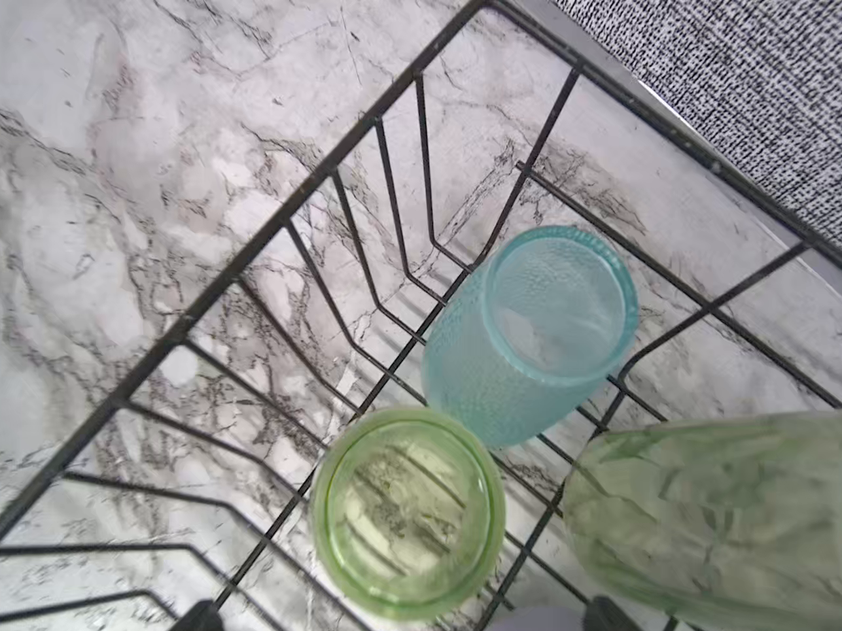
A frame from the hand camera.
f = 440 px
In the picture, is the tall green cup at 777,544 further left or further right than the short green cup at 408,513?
right
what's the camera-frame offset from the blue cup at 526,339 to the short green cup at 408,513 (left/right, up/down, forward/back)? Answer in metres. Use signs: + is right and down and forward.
[-0.039, 0.053, -0.004]
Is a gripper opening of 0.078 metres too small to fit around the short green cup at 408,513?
no
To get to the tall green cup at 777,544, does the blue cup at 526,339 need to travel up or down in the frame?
down
